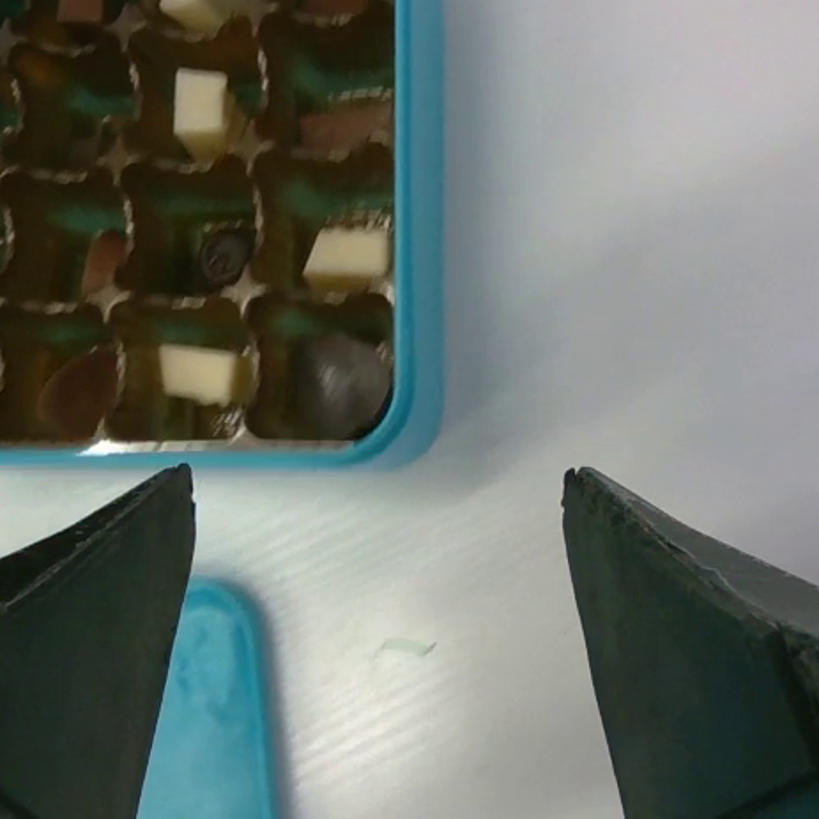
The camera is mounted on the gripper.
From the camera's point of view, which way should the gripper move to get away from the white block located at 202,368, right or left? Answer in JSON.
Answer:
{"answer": "right"}
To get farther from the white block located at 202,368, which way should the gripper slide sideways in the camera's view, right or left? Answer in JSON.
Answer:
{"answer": "right"}
